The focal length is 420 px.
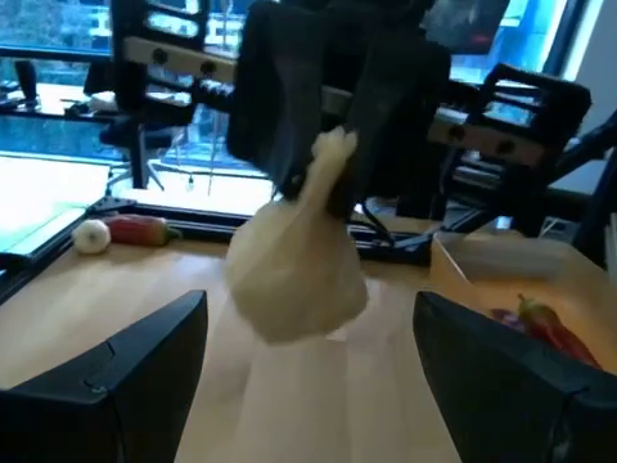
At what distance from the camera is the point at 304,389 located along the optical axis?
380 mm

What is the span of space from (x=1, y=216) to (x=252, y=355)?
107.77 inches

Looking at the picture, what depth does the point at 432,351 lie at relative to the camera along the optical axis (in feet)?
0.316

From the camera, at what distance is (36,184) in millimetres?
2932

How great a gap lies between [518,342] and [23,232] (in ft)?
9.142

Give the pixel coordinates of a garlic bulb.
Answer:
(297, 278)

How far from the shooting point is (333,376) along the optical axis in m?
0.398

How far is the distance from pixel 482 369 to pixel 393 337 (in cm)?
40.0

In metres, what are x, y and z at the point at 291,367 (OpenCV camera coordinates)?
(-0.018, 0.132, 0.404)

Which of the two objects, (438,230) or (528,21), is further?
(528,21)

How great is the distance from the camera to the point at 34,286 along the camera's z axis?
0.468 meters

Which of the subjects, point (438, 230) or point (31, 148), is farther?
point (31, 148)

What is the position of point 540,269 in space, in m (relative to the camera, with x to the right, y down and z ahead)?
(0.324, 0.054, 0.606)

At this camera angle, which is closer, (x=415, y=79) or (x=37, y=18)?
(x=415, y=79)

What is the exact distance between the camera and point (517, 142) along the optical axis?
0.172m

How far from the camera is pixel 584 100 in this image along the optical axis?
6.62 inches

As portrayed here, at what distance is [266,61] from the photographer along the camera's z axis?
0.147m

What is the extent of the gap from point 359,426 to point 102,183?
3220mm
